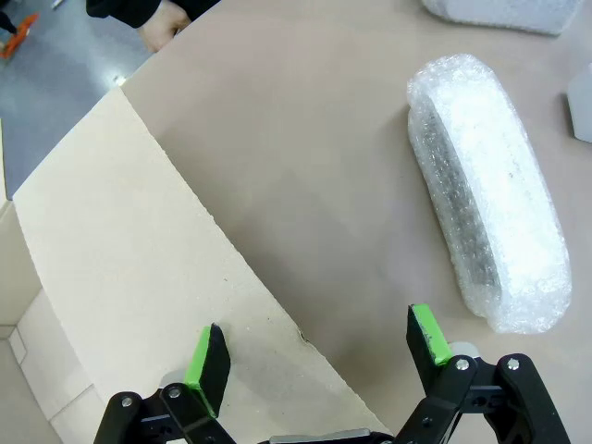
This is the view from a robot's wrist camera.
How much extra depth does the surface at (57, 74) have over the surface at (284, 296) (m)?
Around 1.35 metres, I think.
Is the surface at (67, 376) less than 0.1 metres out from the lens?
nope
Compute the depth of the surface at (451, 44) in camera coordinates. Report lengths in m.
Approximately 0.24 metres.
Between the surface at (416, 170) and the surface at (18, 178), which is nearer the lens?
The surface at (416, 170) is closest.
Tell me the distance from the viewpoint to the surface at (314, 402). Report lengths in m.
Maybe 0.13 metres.
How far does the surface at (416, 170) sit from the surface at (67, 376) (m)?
Looks like 0.40 metres.
